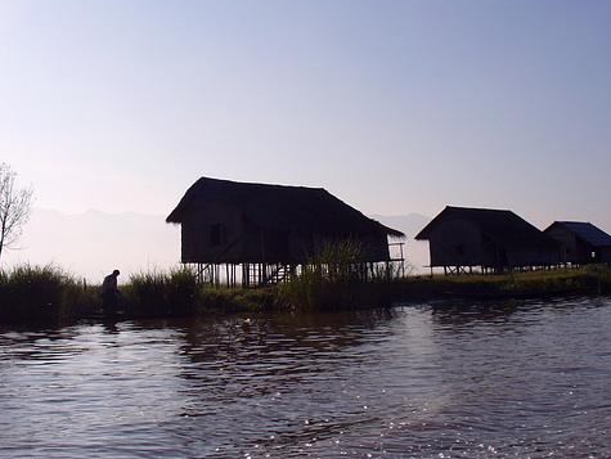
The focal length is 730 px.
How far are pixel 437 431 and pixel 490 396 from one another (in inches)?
65.6

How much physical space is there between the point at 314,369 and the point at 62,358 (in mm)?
4513

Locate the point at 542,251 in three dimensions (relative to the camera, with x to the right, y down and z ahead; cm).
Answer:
(1492, 138, 4525)

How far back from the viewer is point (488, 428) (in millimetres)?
6167

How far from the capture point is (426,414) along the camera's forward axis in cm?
679

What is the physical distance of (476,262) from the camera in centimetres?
4139

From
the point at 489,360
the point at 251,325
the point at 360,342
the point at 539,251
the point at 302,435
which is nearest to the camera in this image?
the point at 302,435

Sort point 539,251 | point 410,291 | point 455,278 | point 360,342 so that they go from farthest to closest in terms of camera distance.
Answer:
point 539,251
point 455,278
point 410,291
point 360,342

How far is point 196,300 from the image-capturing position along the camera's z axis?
2117 cm

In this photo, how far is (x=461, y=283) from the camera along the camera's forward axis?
1170 inches

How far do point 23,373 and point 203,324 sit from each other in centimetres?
803

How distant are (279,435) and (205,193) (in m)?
27.0

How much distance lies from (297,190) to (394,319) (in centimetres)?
1698

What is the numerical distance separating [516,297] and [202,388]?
1916 centimetres

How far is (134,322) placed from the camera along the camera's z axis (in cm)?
1910

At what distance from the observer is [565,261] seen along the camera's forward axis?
155 feet

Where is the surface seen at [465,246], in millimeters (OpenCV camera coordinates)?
(9384, 988, 42447)

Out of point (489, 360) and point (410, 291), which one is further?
point (410, 291)

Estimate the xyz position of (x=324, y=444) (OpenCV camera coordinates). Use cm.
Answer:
(16, 173, 584)

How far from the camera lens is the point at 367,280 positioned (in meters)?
20.9

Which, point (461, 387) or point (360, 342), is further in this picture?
point (360, 342)

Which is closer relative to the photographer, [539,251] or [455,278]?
[455,278]

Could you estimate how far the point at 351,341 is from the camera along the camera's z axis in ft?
43.5
